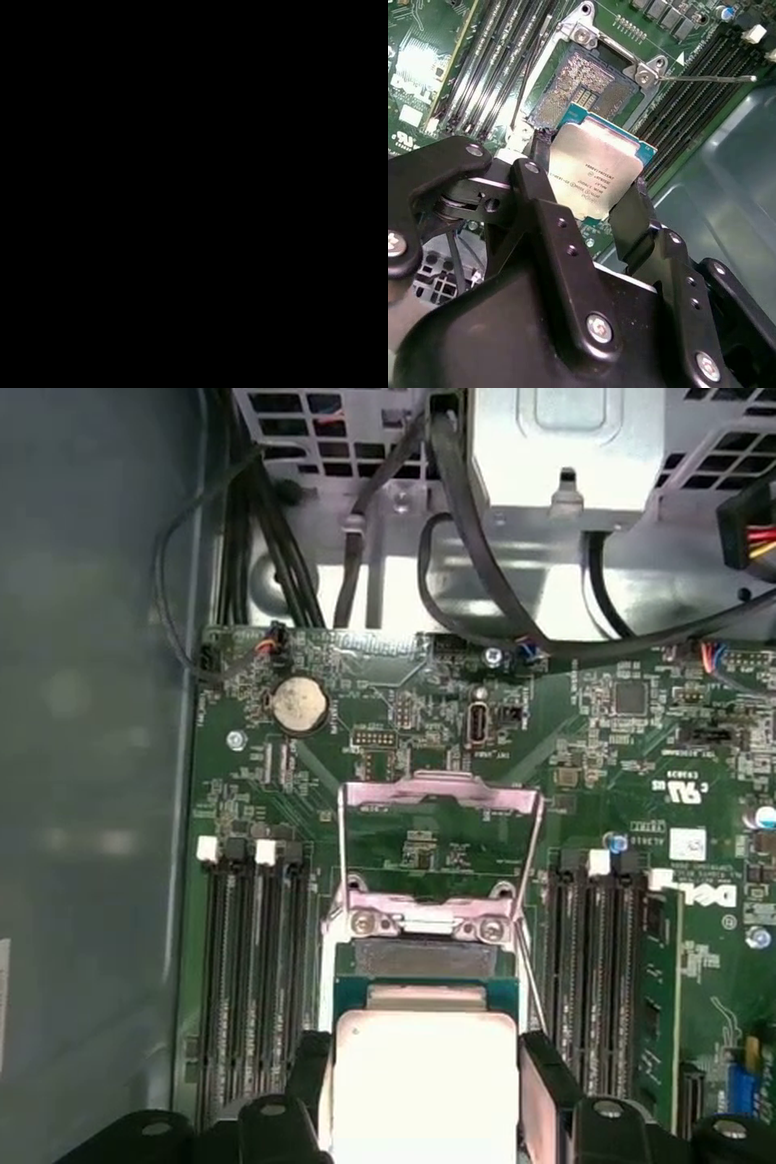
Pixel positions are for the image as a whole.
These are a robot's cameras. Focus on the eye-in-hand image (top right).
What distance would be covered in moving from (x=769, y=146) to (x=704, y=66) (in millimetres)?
63

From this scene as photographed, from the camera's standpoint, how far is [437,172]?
0.09 m

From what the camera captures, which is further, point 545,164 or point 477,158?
point 545,164

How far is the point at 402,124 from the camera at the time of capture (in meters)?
0.21

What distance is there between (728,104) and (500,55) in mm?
153

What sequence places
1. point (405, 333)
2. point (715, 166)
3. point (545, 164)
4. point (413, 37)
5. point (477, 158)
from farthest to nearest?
point (715, 166) > point (413, 37) > point (545, 164) > point (477, 158) > point (405, 333)

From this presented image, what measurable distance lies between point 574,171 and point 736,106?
14.2cm

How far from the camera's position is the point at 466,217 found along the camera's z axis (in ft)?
0.33

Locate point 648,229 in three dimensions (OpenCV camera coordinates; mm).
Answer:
(26, 14, 130)

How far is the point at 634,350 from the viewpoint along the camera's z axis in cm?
7.2

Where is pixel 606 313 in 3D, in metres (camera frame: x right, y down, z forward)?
(0.005, 0.025, 0.067)

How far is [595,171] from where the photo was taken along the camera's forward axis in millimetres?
147

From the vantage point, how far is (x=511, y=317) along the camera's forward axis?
0.203 feet

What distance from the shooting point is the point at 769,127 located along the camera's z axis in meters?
0.20

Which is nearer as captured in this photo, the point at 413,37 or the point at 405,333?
the point at 405,333

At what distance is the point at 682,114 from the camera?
0.725ft

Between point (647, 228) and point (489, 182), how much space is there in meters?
0.07
